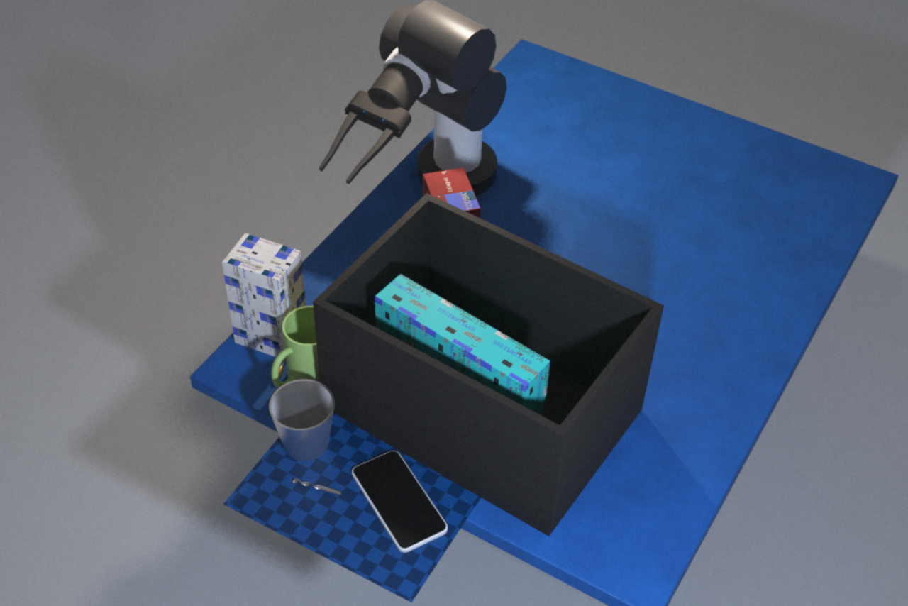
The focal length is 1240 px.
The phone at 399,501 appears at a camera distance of 1.66 meters.
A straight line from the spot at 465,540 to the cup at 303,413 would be 0.74 meters long.
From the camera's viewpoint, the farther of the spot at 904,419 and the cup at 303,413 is the spot at 904,419.
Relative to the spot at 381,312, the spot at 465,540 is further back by 0.71 meters.
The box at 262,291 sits 1.74 meters from the camera.
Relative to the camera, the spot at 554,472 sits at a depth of 1.54 meters.
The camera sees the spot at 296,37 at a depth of 3.49 meters.
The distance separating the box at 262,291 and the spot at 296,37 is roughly 1.90 meters.
